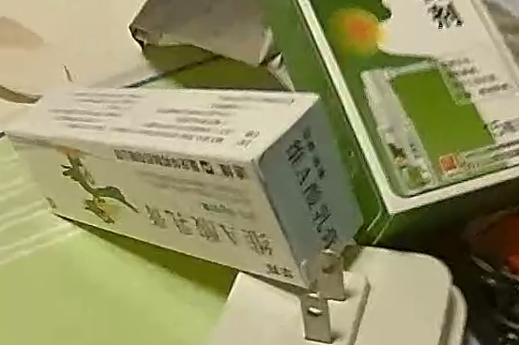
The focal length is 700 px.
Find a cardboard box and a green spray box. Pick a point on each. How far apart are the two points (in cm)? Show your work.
Cardboard box: at (232, 179), depth ≈ 15.4 cm
Green spray box: at (377, 22), depth ≈ 18.8 cm
Offset across the image ≈ 5.7 cm
Depth offset = 18.8 - 15.4 = 3.4 cm
Distance = sqrt(offset across the image^2 + depth offset^2) = sqrt(5.7^2 + 3.4^2) = 6.6 cm
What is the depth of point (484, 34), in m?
0.19
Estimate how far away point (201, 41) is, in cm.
25.0
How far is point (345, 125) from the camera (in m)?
0.18
